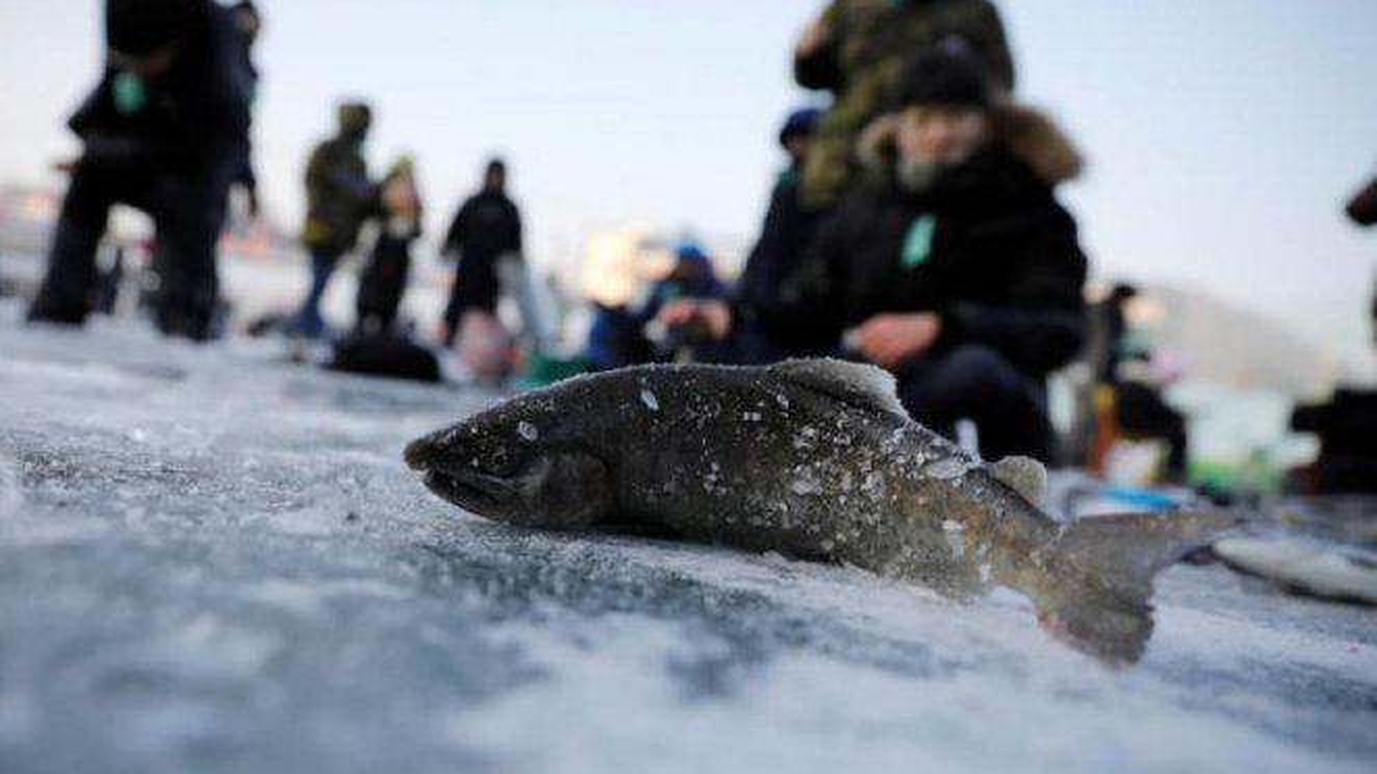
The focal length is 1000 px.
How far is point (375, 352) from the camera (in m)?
3.500
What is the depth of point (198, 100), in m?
3.313
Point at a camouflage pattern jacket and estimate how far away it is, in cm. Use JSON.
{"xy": [882, 55], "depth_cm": 298.3}
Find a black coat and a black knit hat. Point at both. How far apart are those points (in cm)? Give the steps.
Black coat: at (959, 277), depth ≈ 221.1 cm
Black knit hat: at (941, 82), depth ≈ 210.5 cm
Difference across the image ≈ 40.4 cm
Depth difference = 221.1 − 210.5 = 10.6 cm
Straight-line distance = √(difference across the image² + depth difference²) = √(40.4² + 10.6²) = 41.8 cm
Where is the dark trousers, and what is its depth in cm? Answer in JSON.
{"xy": [173, 238], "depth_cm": 344.1}
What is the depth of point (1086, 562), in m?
0.946
